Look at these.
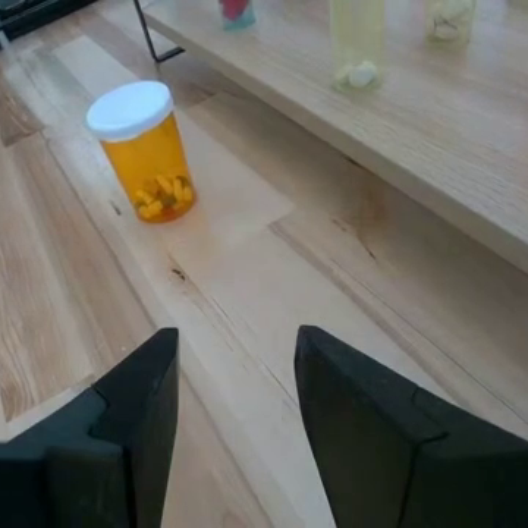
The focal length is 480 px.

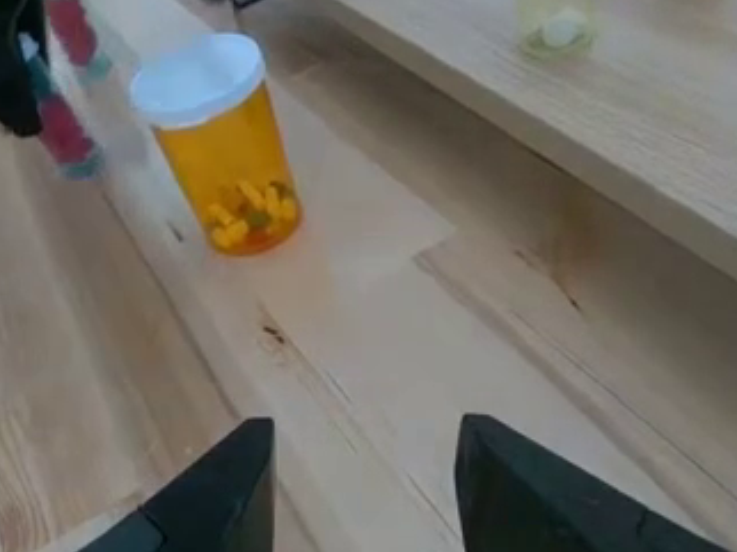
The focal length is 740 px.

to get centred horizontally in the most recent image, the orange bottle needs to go right.
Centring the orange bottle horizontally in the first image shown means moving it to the right.
